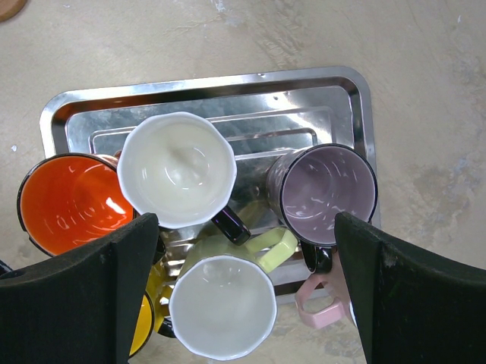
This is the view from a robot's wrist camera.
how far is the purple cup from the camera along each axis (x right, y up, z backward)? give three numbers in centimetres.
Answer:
7.7, 0.4, -33.7
